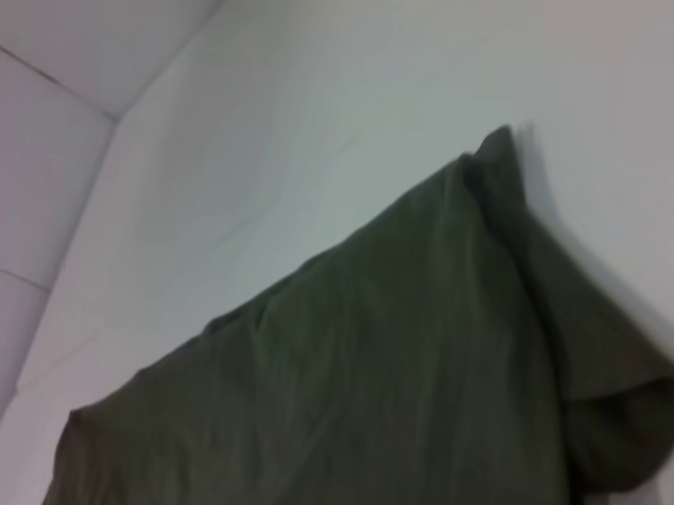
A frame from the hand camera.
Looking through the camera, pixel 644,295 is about 248 millimetres away.
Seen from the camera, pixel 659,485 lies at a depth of 217 millimetres.
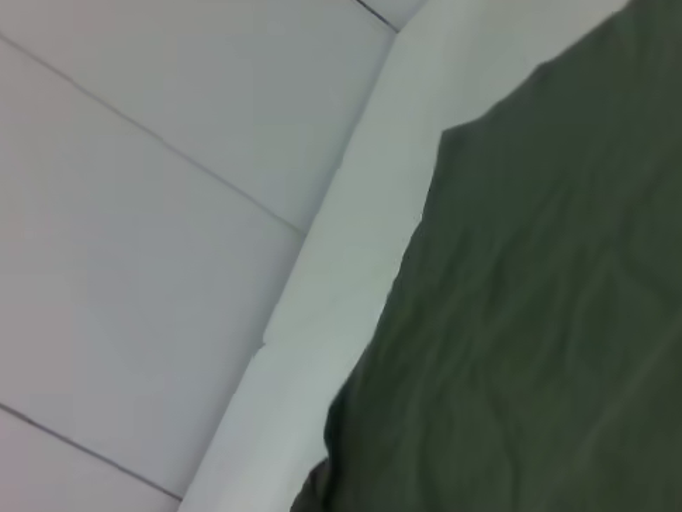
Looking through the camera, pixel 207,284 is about 1103 millimetres away.
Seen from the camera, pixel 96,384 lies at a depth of 993 millimetres.
